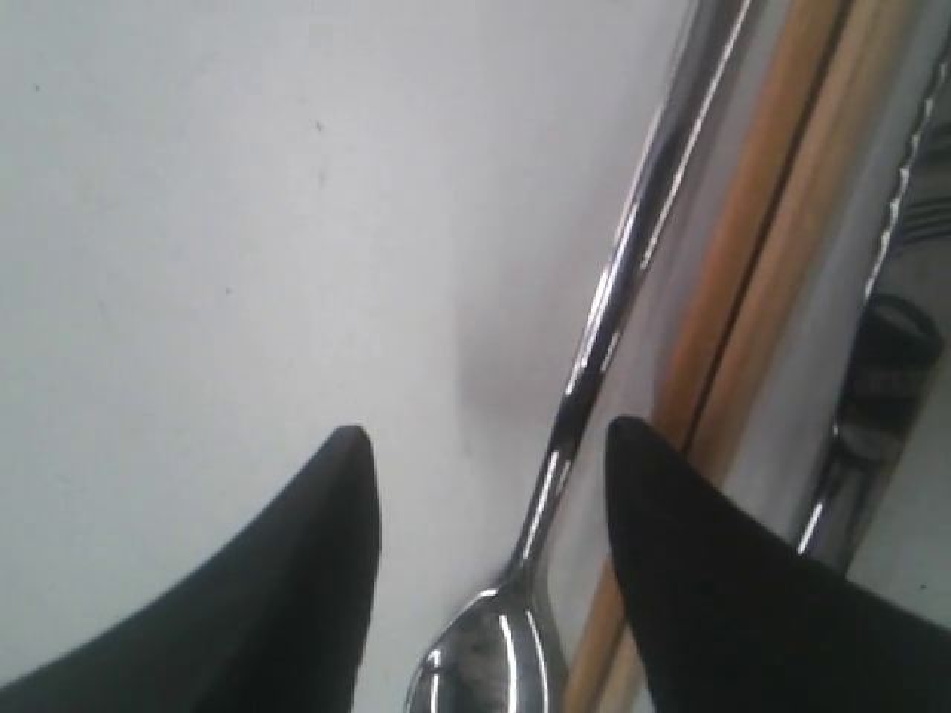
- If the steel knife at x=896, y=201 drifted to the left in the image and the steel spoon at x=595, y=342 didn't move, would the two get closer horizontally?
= yes
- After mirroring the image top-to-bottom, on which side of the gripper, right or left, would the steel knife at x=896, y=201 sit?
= right
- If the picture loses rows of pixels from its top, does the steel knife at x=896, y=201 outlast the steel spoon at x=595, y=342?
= no
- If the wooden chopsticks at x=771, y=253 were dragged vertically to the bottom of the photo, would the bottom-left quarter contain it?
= no
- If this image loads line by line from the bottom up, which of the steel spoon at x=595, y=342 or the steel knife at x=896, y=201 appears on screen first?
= the steel spoon
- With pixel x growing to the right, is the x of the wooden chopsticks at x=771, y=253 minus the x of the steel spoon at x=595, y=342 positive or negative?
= positive
